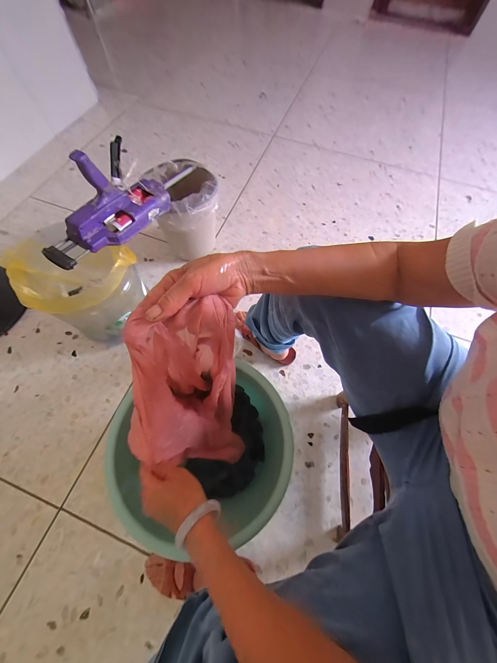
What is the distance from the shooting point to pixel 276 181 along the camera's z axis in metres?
1.22

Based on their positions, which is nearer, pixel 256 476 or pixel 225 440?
pixel 225 440

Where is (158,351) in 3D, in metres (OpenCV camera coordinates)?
(-0.108, 0.024, 0.286)

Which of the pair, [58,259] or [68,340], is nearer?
[58,259]

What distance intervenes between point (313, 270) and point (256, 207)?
3.167 ft

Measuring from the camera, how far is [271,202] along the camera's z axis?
1127 millimetres

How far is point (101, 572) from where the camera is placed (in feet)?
1.89

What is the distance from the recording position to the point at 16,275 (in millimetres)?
585

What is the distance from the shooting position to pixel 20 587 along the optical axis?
0.56m

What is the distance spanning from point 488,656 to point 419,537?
88 millimetres

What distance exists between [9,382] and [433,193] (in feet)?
6.15

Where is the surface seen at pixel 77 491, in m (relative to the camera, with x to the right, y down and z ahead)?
(-0.459, 0.428, 0.640)

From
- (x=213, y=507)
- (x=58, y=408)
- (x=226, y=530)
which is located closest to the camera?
(x=213, y=507)

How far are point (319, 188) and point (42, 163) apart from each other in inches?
54.78

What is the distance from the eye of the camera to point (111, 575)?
0.58 meters

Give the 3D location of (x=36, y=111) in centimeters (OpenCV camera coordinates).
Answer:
(-109.3, -113.5, 123.3)

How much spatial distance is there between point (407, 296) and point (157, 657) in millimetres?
626

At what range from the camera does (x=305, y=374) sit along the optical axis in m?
0.79

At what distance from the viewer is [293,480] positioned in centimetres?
66.1

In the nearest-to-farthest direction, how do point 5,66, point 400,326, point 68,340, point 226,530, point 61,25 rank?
1. point 400,326
2. point 226,530
3. point 68,340
4. point 5,66
5. point 61,25

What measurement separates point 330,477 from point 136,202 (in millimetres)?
926

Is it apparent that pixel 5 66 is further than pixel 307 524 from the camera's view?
Yes

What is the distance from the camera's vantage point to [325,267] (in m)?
0.29
